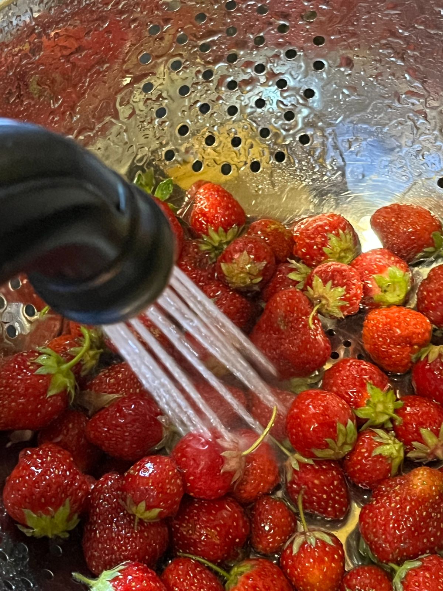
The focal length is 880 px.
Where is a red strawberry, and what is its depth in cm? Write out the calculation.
Position in the image: (119, 530)
Opposite edges: (93, 489), (147, 565)
Size in the image = sqrt((147 - 93)**2 + (565 - 489)**2) = 93 px
Actual size ~ 3.3 cm
Depth = focal length * actual size / size in the image = 880 * 3.3 / 93 = 31.2 cm
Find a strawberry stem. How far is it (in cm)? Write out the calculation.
Position in the image: (263, 434)
Opposite edges: (247, 455), (276, 407)
Size in the image = sqrt((276 - 247)**2 + (455 - 407)**2) = 56 px
Actual size ~ 2.1 cm
Depth = focal length * actual size / size in the image = 880 * 2.1 / 56 = 33.0 cm
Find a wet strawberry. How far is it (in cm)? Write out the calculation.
Position in the image: (291, 335)
Opposite edges: (276, 294), (308, 374)
Size in the image = sqrt((308 - 276)**2 + (374 - 294)**2) = 86 px
Actual size ~ 3.5 cm
Depth = focal length * actual size / size in the image = 880 * 3.5 / 86 = 35.8 cm
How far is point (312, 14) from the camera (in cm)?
38.3
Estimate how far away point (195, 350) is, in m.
0.365
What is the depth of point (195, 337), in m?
0.363
